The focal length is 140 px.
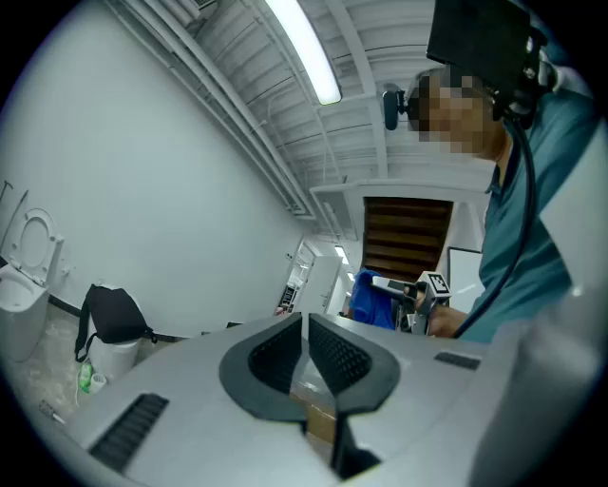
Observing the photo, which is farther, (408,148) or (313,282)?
(313,282)

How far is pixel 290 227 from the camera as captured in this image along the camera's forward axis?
2814 mm

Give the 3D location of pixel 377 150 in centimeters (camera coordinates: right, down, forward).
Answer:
(79.3, -102.0, 129.2)

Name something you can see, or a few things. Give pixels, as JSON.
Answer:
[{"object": "blue cloth", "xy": [369, 297]}]

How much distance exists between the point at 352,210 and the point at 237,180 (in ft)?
5.969

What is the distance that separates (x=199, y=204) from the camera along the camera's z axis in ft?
4.471

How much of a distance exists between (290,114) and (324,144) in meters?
0.555

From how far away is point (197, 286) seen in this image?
1.432 m

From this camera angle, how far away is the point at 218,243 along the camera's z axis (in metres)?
1.640

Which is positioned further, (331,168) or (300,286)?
(300,286)

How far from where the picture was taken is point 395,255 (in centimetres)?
233.7

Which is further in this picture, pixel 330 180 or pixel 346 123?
pixel 330 180

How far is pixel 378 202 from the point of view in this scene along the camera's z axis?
81.24 inches

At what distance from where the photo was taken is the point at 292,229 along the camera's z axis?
2887mm

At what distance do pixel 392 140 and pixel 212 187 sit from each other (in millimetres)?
2161

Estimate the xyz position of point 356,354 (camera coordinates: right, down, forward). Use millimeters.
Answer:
(28, 58, 63)

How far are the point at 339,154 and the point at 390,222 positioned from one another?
4.264ft

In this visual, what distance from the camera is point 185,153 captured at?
43.75 inches
